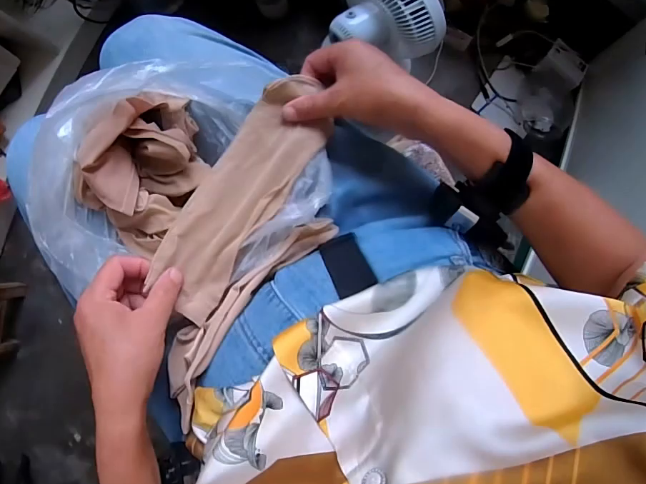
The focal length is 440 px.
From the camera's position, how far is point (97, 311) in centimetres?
29.0

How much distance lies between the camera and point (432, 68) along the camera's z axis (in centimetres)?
107.4

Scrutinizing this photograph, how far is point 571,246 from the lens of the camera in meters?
0.31

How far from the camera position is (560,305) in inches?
8.66

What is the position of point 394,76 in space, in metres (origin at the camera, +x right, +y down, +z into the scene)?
(0.058, -0.127, 0.320)

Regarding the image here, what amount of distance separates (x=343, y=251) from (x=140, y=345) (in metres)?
0.17

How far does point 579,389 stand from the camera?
0.19 m

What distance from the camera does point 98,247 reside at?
0.37 m

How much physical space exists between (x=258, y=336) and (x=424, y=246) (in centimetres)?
14.5

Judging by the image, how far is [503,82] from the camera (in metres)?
1.07

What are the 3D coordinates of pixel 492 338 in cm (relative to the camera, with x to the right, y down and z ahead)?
(9.0, 4.6, 21.5)

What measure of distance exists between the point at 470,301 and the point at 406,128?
0.14m

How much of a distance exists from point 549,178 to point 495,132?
5.3cm

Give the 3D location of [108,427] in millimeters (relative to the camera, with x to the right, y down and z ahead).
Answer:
(-153, 133, 271)

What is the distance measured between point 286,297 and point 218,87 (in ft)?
0.64

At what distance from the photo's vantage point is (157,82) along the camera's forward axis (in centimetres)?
34.6

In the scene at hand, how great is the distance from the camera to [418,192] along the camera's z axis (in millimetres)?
391

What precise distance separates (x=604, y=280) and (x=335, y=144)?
26.1 centimetres
